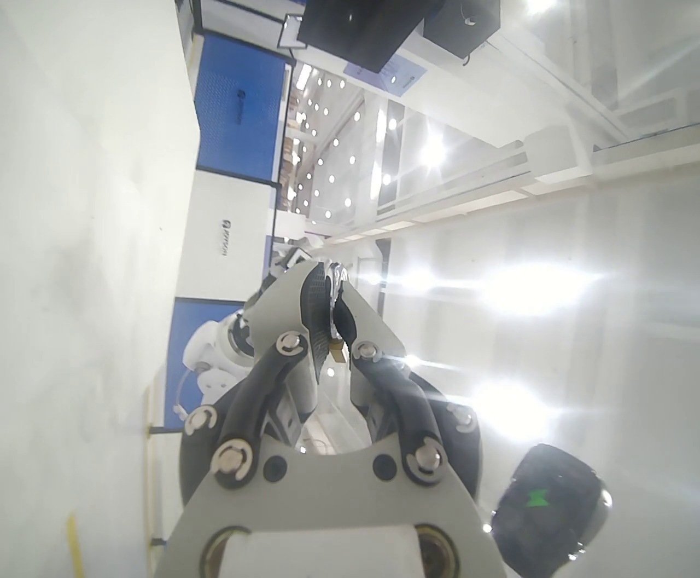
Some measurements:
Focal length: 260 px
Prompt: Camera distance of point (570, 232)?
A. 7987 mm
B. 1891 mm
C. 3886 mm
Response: C

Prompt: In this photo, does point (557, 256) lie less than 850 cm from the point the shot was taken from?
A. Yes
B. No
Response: A

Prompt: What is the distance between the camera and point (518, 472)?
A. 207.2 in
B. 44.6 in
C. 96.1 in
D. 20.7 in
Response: D

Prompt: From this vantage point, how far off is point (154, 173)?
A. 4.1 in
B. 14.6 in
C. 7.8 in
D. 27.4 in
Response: B

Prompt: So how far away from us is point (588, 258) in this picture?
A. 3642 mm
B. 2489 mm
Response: A

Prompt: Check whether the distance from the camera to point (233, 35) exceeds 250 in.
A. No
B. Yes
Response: A

